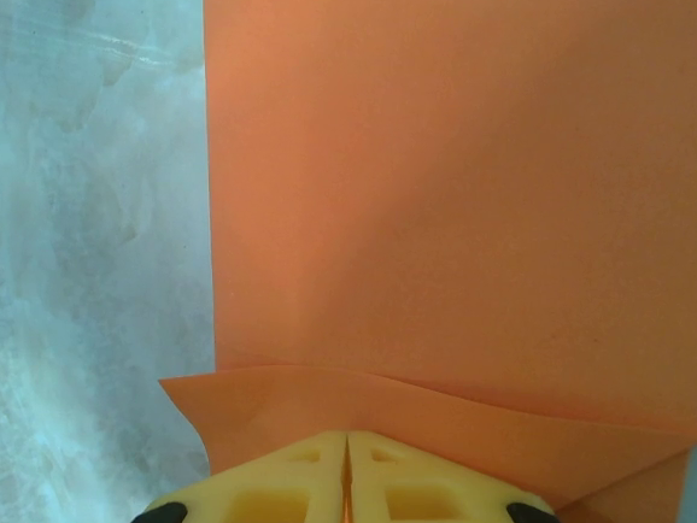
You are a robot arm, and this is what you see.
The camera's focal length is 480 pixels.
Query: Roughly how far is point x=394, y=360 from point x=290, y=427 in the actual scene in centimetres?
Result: 3.5 centimetres.
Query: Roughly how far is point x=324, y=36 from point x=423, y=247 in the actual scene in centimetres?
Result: 4.3 centimetres.
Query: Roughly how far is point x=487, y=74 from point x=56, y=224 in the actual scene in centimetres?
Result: 16.5 centimetres.
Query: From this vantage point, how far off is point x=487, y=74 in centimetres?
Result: 7.0 centimetres.
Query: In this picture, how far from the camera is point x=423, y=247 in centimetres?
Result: 8.0 centimetres.
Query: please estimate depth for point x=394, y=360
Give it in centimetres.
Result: 8.6 centimetres.
